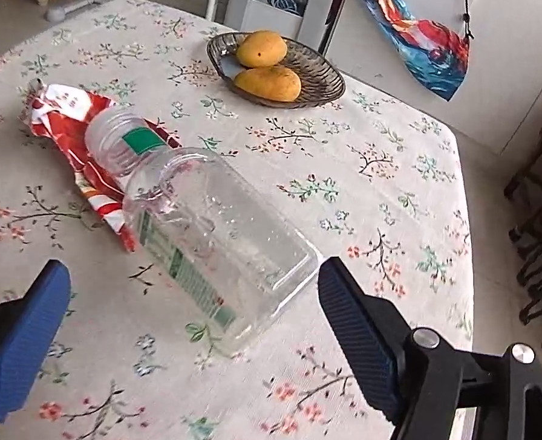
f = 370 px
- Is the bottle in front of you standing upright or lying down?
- The bottle is lying on its side on the table.
- What's the distance between the point at 176,4 and the crumpled red-and-white wrapper at 74,120? Roughly is fine.
- about 1477 millimeters
- What's the camera's distance to the crumpled red-and-white wrapper at 74,120? Roughly is fine.
- about 214 millimeters
- Could you check which is nearer to the camera, the woven dish at 328,78 or the empty plastic bottle at 213,241?
- the empty plastic bottle
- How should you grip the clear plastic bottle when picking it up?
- I should close my jaws gently across the sides of its body, because thin plastic can crush or slip if squeezed too hard.
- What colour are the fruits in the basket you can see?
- The fruits are yellow-orange.
